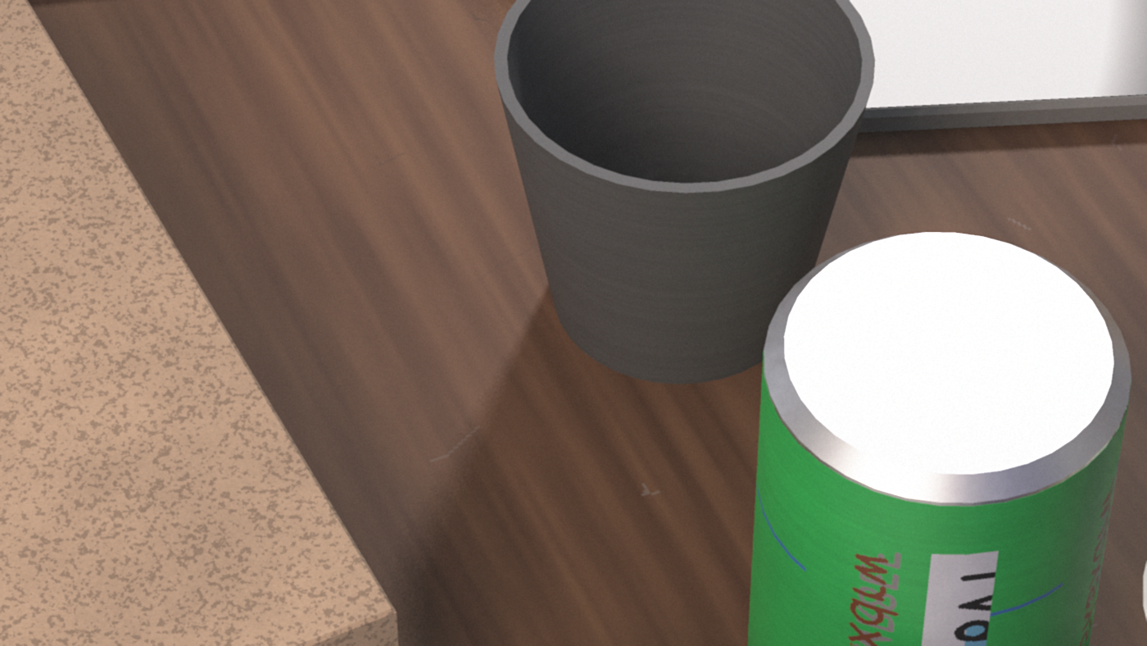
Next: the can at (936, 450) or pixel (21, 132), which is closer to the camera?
The can at (936, 450)

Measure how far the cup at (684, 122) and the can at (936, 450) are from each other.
20.3 centimeters

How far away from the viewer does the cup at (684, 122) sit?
90.5 centimeters

